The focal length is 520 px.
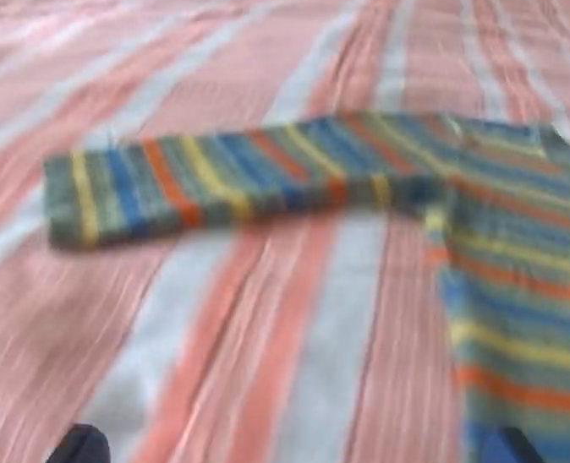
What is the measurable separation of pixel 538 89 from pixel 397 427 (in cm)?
50.4

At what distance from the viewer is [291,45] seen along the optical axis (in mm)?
524

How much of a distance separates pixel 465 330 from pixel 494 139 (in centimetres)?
24.5

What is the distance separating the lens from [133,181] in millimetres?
305

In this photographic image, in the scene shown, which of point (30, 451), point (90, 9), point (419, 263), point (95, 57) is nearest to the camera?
point (30, 451)

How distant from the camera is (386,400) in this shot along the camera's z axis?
20.0 cm

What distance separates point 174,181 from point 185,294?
0.313 ft

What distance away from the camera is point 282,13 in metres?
0.644

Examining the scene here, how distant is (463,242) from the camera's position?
0.286 metres

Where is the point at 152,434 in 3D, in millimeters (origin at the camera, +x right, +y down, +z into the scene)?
(-51, 76, 183)

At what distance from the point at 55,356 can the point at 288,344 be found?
10.2 cm

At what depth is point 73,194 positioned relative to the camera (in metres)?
0.288

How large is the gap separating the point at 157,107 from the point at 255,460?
289 mm

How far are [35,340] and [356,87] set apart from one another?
34.8cm

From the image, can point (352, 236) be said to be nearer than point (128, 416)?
No

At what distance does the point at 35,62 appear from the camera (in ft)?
1.508

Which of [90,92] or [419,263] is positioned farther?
[90,92]

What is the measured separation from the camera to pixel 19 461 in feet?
0.539

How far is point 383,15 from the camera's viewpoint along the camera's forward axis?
70.3 centimetres

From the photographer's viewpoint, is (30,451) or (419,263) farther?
(419,263)

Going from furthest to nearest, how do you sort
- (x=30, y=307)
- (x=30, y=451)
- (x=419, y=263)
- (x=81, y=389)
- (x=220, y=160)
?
(x=220, y=160), (x=419, y=263), (x=30, y=307), (x=81, y=389), (x=30, y=451)

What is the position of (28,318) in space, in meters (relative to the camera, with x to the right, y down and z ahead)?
(-0.118, 0.037, 0.217)

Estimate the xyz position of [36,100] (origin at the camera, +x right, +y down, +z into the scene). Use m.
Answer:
(-0.205, -0.113, 0.391)
